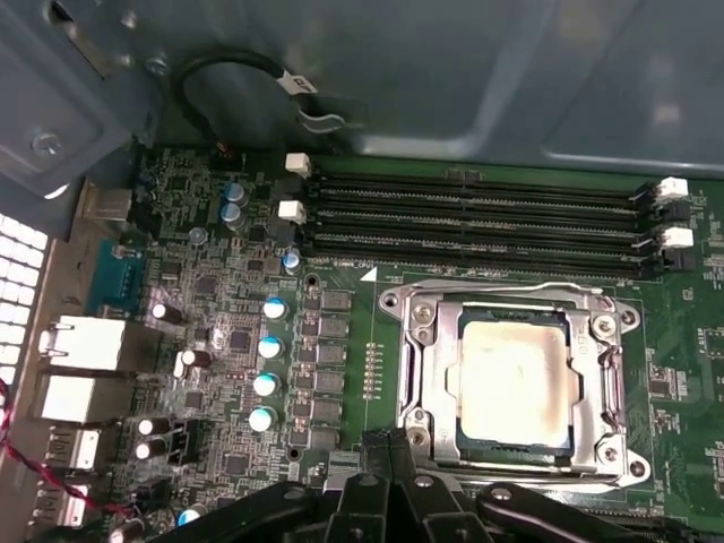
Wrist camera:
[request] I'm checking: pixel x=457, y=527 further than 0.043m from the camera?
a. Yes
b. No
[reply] a.
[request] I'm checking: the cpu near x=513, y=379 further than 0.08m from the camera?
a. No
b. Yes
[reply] b.
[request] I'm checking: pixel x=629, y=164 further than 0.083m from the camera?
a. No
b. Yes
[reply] b.
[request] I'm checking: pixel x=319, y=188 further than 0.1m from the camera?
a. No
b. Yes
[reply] b.
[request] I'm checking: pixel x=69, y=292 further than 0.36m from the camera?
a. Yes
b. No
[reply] b.
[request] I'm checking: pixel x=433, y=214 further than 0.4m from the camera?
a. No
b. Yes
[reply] a.
